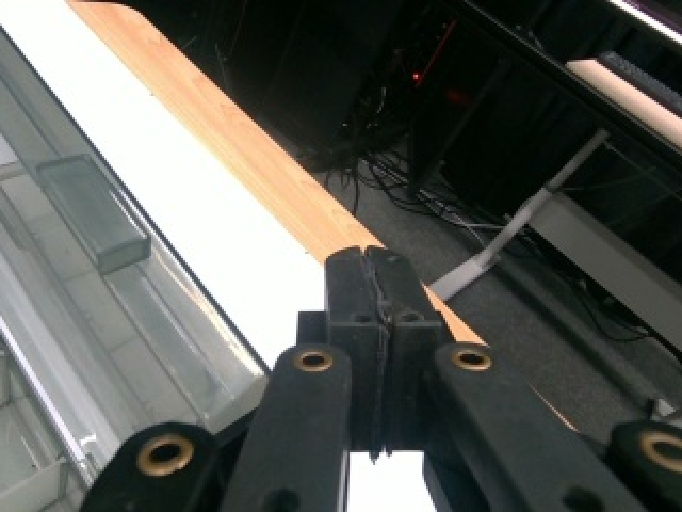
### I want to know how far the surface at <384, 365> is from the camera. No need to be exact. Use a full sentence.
Looking through the camera, the surface at <384, 365> is about 3 inches away.

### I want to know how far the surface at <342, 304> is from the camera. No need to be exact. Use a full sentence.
Looking through the camera, the surface at <342, 304> is about 3 inches away.

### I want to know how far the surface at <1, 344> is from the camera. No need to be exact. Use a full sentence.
Looking through the camera, the surface at <1, 344> is about 7 inches away.

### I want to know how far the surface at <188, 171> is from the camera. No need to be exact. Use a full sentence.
Looking through the camera, the surface at <188, 171> is about 14 inches away.

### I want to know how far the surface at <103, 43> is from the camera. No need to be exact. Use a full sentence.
Looking through the camera, the surface at <103, 43> is about 16 inches away.

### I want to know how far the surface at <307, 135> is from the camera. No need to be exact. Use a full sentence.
Looking through the camera, the surface at <307, 135> is about 61 inches away.

